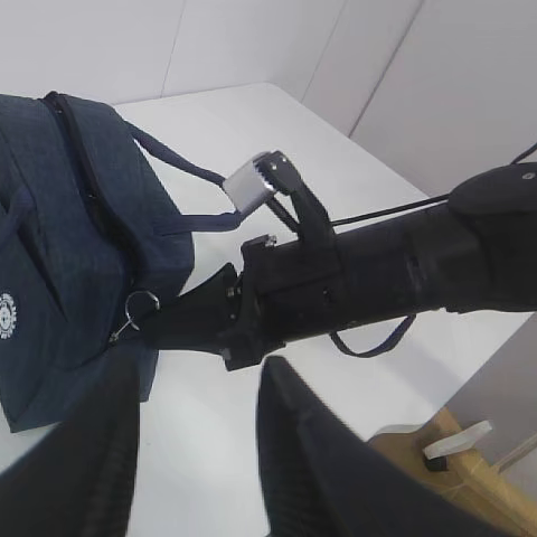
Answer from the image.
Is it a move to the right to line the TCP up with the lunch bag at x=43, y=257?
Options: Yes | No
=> No
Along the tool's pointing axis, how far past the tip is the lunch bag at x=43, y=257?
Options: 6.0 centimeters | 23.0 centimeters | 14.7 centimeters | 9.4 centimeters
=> 23.0 centimeters
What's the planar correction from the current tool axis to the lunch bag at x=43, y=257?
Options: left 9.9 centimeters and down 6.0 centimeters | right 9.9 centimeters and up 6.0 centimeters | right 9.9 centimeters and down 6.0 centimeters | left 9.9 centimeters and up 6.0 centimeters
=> left 9.9 centimeters and down 6.0 centimeters
